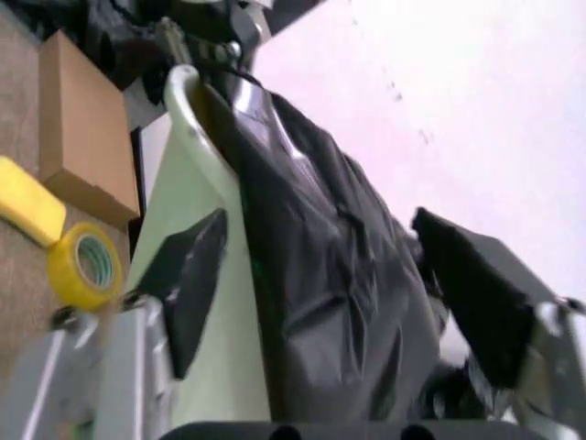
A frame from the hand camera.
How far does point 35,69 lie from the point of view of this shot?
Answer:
around 0.640 meters
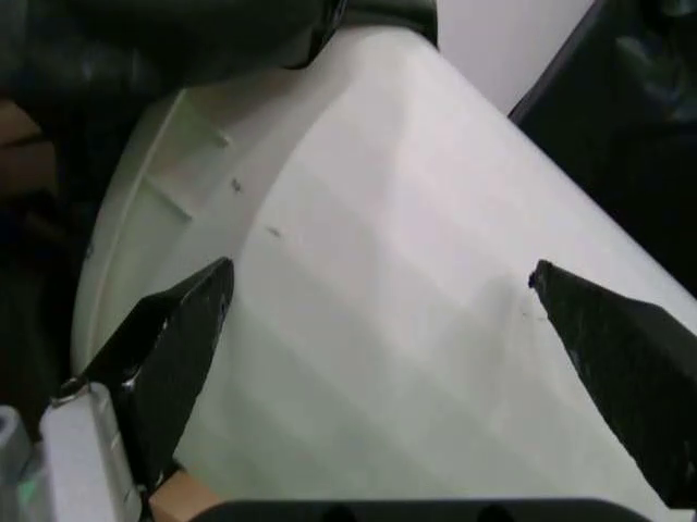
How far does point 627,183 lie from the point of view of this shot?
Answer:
around 0.295 meters
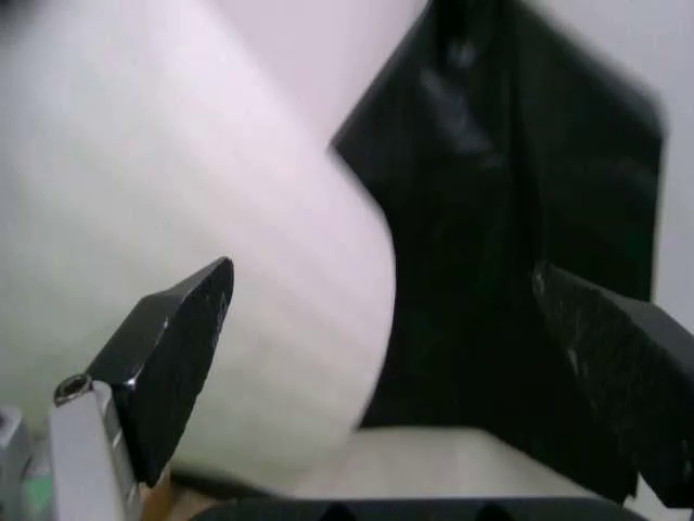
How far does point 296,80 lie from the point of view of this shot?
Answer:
around 0.423 meters
